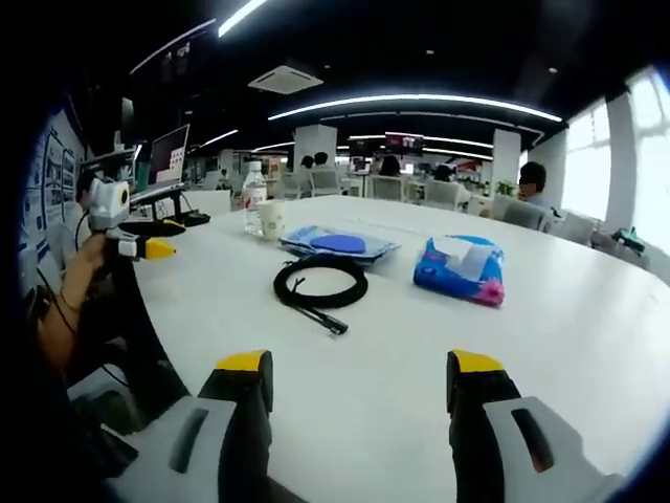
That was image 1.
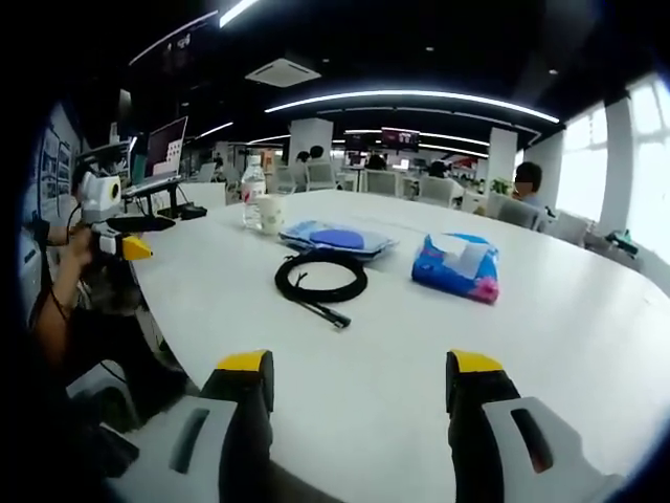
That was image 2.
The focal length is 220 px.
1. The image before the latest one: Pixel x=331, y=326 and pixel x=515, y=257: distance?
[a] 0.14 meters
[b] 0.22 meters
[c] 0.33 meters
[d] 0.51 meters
[d] 0.51 meters
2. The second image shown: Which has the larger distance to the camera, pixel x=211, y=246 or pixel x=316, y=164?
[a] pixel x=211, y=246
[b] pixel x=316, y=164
[b] pixel x=316, y=164
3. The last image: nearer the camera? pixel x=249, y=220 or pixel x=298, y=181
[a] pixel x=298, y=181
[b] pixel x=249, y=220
[b] pixel x=249, y=220
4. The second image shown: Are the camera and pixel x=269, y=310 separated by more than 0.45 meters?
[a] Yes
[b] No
[b] No
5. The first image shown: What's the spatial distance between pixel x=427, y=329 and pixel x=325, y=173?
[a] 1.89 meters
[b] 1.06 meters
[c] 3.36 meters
[c] 3.36 meters
